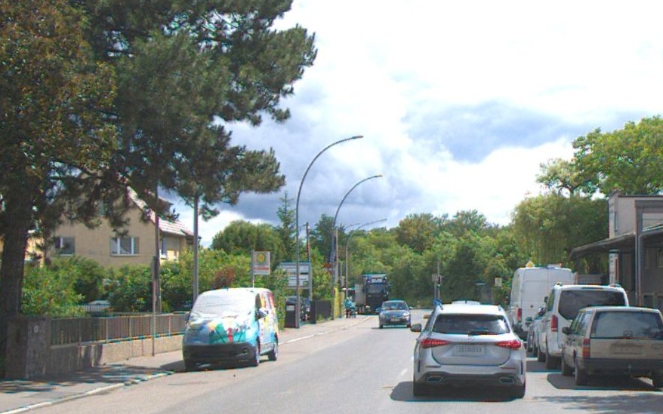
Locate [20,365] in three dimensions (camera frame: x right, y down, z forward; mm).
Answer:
(-6098, 2995, 24808)

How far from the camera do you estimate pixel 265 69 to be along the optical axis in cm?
2706

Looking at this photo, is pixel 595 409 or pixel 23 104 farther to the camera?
pixel 23 104

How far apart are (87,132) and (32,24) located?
715cm

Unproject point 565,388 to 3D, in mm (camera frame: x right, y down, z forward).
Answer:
(4135, 3070, 21189)

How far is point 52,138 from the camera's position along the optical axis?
68.8 ft

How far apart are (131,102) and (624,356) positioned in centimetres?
1092

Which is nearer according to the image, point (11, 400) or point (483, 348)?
point (483, 348)

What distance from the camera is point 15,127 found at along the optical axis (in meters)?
20.1

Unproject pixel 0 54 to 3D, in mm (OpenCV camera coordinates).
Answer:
(-4616, -2021, 18074)

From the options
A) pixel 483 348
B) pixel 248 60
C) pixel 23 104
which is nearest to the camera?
pixel 483 348

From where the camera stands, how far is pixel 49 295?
164 feet

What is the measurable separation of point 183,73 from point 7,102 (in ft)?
11.7

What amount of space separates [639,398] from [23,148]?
10543 mm

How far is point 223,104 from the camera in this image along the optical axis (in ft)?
86.1

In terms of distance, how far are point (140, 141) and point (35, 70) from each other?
940 cm

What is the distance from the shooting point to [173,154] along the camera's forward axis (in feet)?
91.2

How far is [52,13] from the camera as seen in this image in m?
19.1

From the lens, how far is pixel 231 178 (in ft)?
94.6

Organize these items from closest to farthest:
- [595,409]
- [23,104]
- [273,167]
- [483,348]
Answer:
1. [595,409]
2. [483,348]
3. [23,104]
4. [273,167]

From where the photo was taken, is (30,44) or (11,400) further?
(11,400)

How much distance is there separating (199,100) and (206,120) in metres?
0.63

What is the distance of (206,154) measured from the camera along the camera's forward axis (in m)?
28.2
